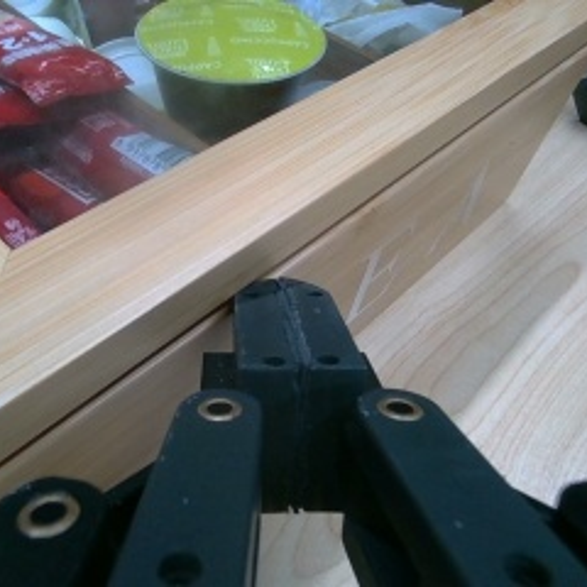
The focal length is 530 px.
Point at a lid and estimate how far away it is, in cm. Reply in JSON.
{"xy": [233, 42], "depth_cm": 14.3}
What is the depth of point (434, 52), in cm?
12.6
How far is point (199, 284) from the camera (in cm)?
7.8
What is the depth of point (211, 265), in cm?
7.7
